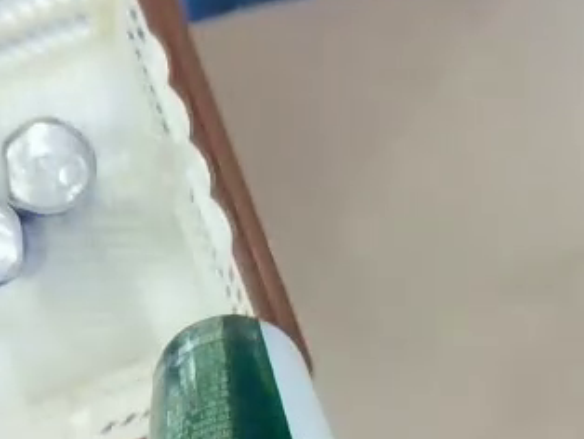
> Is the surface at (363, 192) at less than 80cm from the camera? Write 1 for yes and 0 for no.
1
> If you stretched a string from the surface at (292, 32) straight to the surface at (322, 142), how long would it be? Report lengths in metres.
0.093m
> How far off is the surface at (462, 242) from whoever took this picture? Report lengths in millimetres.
569mm
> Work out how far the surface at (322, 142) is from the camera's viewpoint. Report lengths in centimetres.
53.3cm
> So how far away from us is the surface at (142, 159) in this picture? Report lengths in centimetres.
47.6cm
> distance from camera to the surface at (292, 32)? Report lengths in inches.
21.0in
